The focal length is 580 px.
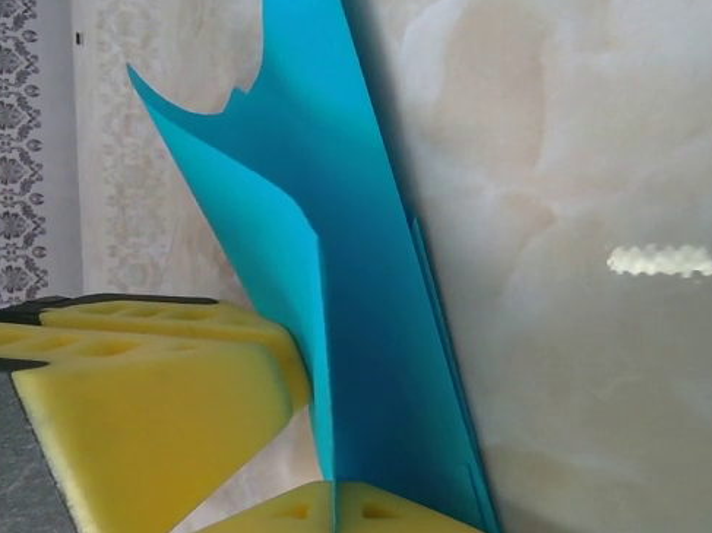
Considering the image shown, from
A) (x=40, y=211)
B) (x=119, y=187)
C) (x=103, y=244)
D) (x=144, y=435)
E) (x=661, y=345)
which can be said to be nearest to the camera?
(x=661, y=345)

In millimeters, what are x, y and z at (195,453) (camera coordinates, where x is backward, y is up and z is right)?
(-85, -28, -24)

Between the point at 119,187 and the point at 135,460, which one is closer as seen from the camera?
the point at 135,460

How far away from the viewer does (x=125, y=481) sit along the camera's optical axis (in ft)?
0.253

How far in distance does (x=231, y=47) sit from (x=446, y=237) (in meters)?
0.113

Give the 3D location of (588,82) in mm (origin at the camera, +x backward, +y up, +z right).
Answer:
(-67, 21, 27)

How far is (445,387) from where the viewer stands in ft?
0.276

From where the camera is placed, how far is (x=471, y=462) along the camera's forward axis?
81mm

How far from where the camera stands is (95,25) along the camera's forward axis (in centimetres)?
44.4

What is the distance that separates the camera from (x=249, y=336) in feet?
0.345

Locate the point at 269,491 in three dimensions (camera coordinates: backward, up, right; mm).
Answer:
(-151, -60, -23)

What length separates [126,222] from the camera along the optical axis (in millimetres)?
333

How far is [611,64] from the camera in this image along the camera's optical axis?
6.5 cm

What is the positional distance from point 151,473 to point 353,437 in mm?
33

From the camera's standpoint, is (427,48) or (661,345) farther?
(427,48)

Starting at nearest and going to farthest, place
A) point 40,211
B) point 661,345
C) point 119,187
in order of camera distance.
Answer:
point 661,345 → point 119,187 → point 40,211

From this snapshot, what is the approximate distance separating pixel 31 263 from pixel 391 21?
60.8cm

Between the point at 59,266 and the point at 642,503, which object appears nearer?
the point at 642,503

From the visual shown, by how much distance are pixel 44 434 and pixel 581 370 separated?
2.70 inches

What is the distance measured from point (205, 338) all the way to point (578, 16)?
0.077 m

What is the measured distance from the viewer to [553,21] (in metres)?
0.072

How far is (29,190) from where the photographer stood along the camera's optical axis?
59.6 centimetres

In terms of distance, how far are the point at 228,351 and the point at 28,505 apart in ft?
0.115
